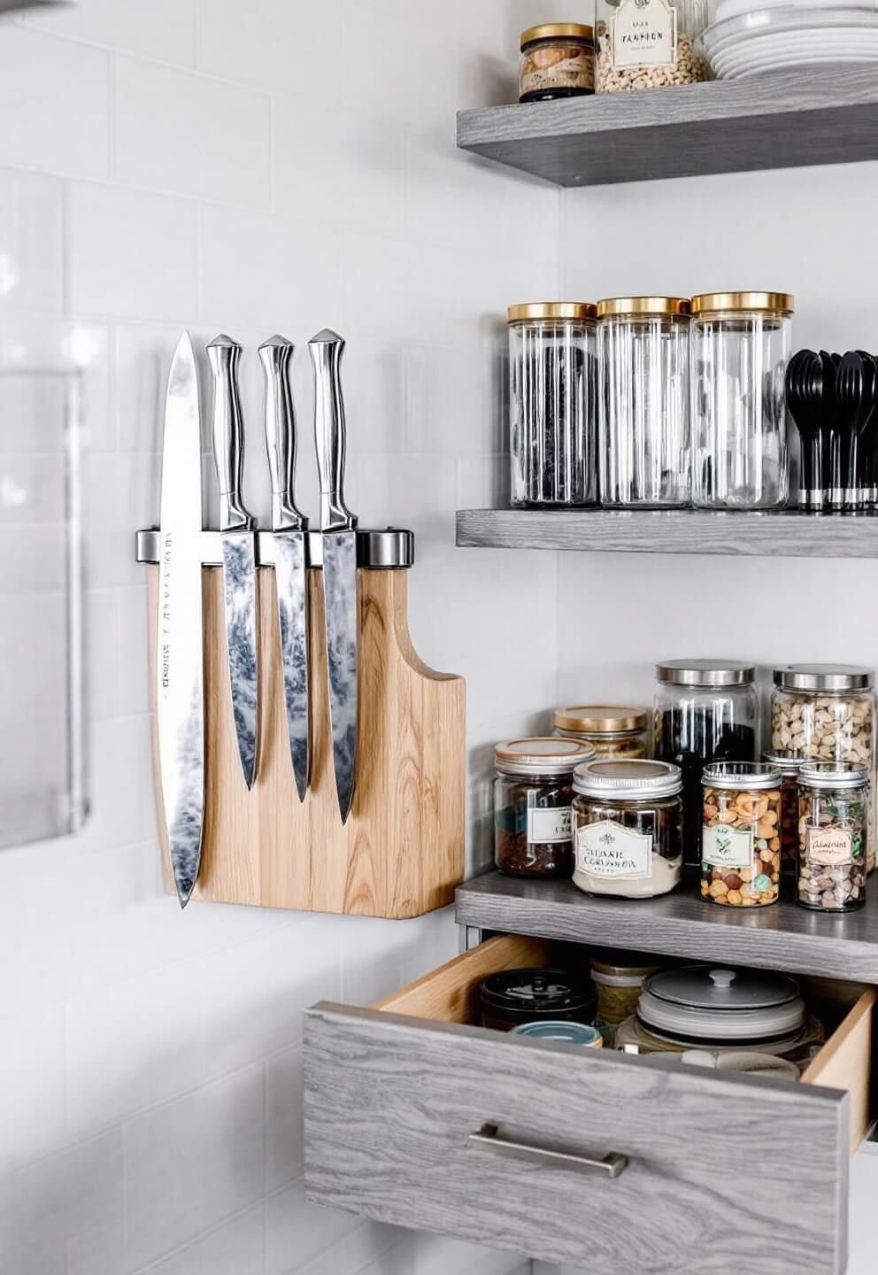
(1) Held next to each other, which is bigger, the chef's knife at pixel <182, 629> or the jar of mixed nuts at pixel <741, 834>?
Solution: The chef's knife
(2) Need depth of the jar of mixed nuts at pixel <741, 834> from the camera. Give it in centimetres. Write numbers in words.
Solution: One hundred sixty-seven centimetres
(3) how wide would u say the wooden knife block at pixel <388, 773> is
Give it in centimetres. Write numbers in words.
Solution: Twenty-two centimetres
